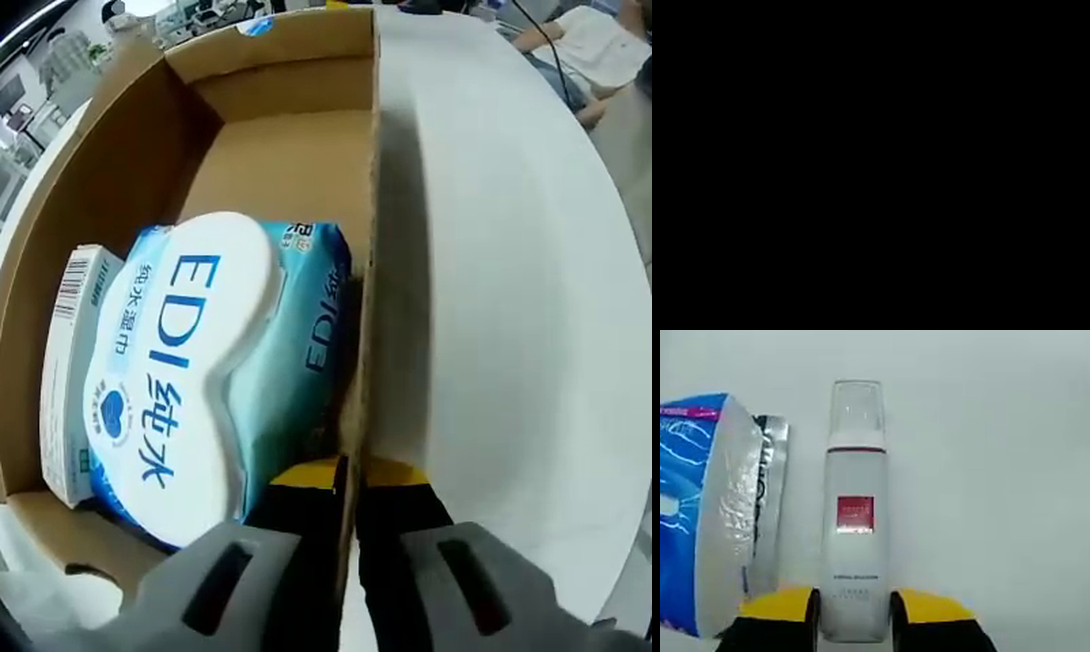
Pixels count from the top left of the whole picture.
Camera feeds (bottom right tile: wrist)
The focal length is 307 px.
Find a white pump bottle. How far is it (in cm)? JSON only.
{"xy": [855, 513], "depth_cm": 12.5}
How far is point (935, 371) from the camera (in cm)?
18.7
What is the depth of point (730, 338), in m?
0.202
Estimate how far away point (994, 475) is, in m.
0.161
